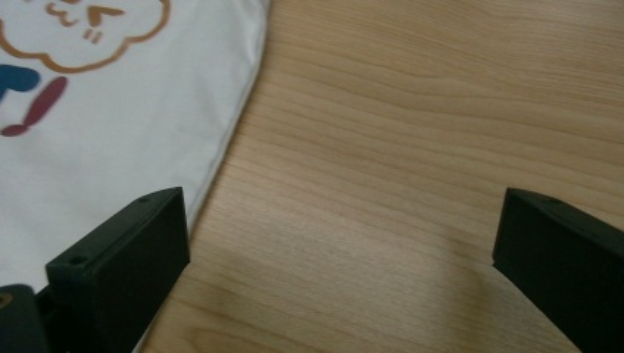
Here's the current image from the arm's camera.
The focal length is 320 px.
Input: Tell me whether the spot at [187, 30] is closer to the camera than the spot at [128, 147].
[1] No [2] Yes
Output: [1] No
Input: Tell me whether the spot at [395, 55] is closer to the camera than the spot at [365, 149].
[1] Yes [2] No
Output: [2] No
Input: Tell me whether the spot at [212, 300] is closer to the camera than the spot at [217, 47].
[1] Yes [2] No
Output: [1] Yes
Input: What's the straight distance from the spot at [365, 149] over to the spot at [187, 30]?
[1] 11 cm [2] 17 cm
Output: [1] 11 cm
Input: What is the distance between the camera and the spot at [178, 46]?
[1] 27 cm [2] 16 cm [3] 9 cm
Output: [2] 16 cm
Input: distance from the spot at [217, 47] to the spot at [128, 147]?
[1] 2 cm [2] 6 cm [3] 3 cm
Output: [2] 6 cm
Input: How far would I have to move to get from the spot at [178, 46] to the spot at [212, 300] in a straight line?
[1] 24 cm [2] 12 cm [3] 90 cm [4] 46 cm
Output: [2] 12 cm
